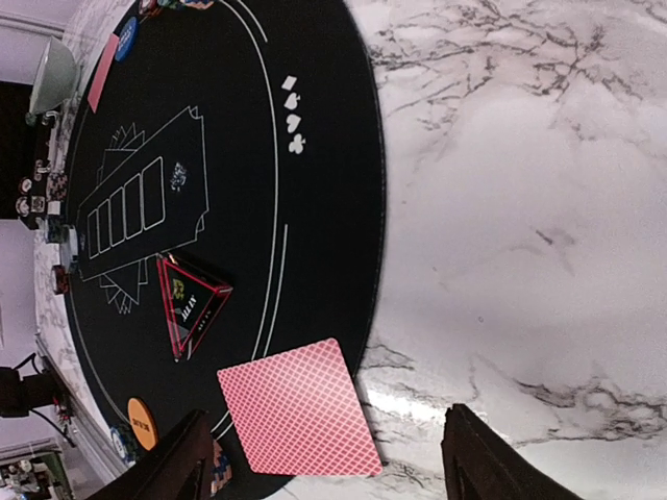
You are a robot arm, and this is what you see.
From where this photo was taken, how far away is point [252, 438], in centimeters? 17.5 cm
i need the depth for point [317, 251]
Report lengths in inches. 5.9 in
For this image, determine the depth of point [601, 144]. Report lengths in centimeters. 8.7 cm
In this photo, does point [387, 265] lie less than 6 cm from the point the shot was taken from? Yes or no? no
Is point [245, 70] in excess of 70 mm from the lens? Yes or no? yes
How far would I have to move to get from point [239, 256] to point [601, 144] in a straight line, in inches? 6.4 in
